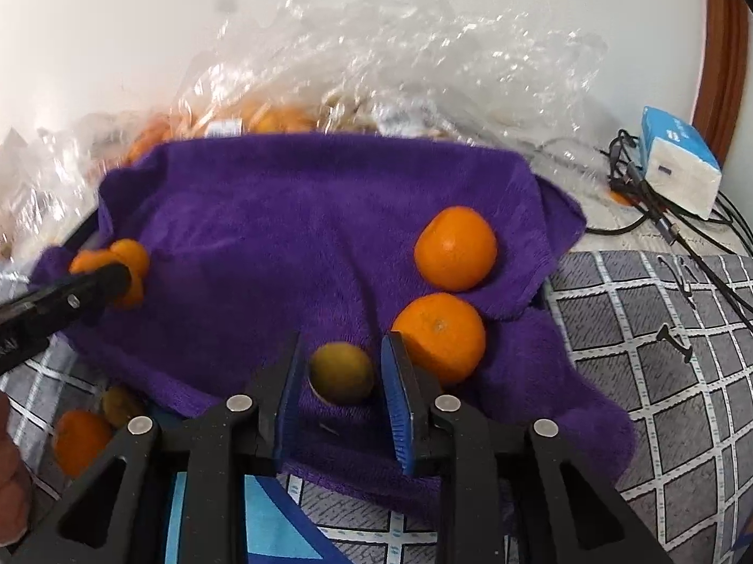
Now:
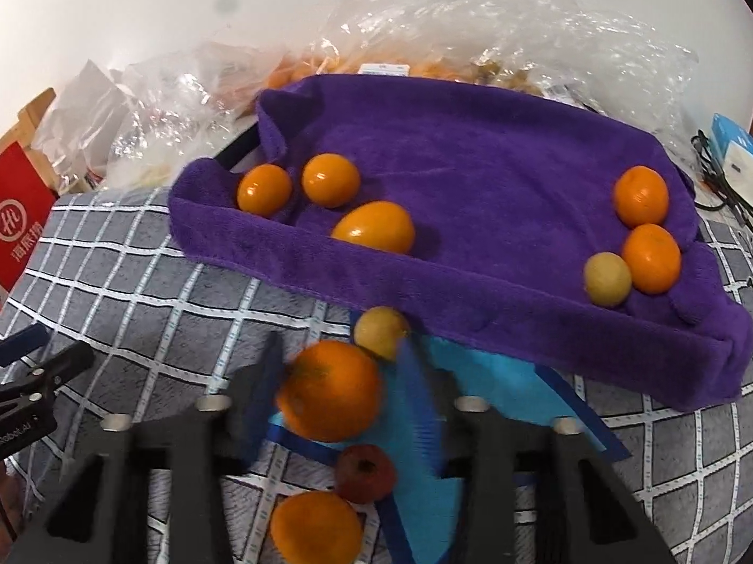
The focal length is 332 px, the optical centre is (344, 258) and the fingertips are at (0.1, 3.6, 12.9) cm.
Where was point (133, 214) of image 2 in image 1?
[25, 286]
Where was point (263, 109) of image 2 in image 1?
[101, 192]
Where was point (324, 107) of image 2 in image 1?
[166, 176]
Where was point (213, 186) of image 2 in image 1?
[58, 271]
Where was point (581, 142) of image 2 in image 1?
[415, 179]
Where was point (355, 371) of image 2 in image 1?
[83, 434]
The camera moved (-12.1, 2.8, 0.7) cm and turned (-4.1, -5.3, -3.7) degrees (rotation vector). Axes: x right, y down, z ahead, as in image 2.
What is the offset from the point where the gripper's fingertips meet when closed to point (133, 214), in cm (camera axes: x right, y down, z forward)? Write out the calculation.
Match in image 1: (25, 286)
Lens distortion: too large to triangulate
Depth: about 23.4 cm
Right of the camera: about -17.6 cm
Down from the camera: about -3.7 cm
From the fingertips = (right, down, depth) - fingertips = (-17.6, -3.7, 23.4) - (0.1, 3.6, 12.9) = (-17.7, -7.3, 10.5) cm
Between the fingers? no
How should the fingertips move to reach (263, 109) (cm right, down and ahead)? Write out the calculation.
Match in image 1: (101, 192)
Lens distortion: too large to triangulate
Depth: about 23.2 cm
Right of the camera: about -6.2 cm
Down from the camera: about -11.5 cm
From the fingertips = (right, down, depth) - fingertips = (-6.2, -11.5, 23.2) - (0.1, 3.6, 12.9) = (-6.3, -15.1, 10.3) cm
Between the fingers? no
